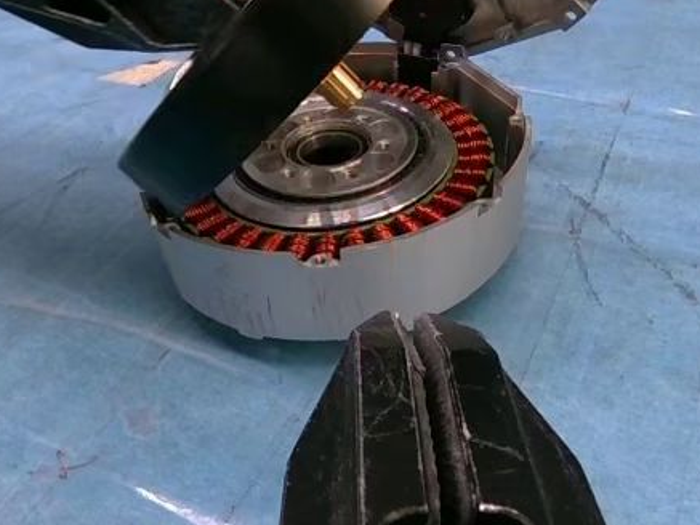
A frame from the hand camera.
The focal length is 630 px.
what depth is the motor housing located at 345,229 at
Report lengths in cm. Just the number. 13.7
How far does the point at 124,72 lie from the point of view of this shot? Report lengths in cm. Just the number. 27.5
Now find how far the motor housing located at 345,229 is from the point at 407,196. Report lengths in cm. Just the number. 1.6
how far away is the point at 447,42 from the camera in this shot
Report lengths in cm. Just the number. 17.4
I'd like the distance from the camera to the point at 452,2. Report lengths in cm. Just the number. 16.4
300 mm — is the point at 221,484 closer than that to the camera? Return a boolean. true
